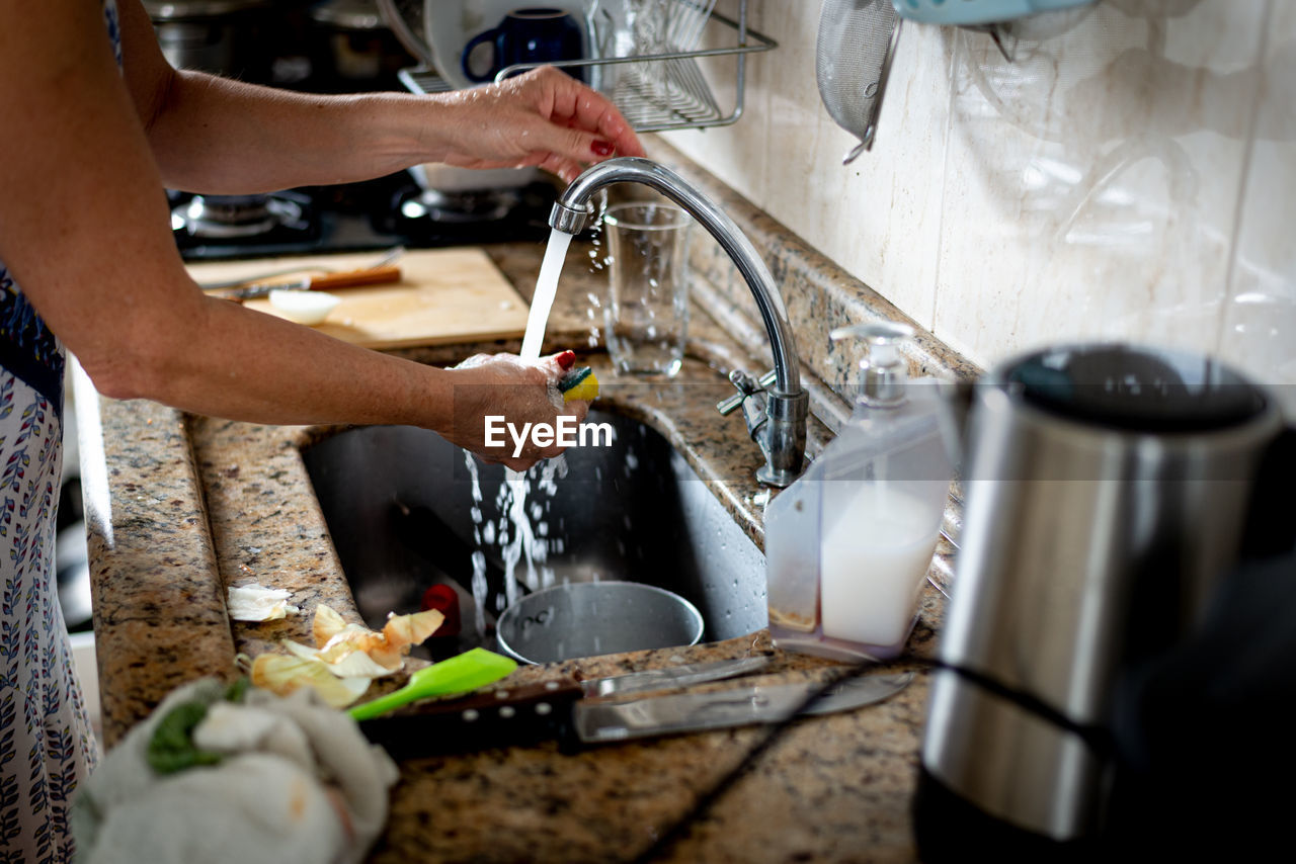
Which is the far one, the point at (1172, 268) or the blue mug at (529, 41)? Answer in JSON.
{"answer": "blue mug at (529, 41)"}
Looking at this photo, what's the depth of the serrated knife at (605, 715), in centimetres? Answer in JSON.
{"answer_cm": 101.6}
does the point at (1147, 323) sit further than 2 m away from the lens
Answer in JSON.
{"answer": false}
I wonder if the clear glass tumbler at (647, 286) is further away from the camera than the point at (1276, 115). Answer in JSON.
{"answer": true}
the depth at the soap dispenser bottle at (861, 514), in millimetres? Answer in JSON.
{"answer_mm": 1051}
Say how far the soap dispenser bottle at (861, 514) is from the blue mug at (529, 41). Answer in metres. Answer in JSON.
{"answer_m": 0.616}
